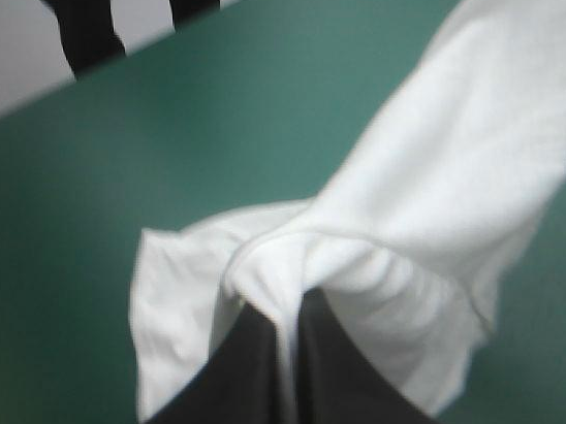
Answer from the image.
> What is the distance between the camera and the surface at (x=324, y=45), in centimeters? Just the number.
65.5
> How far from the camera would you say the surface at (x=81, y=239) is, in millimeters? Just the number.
558
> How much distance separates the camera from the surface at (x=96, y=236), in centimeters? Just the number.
55.8
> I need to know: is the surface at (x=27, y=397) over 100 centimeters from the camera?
Nope.
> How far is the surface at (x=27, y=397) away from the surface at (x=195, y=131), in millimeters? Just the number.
324
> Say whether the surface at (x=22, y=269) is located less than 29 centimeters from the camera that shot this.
Nope.
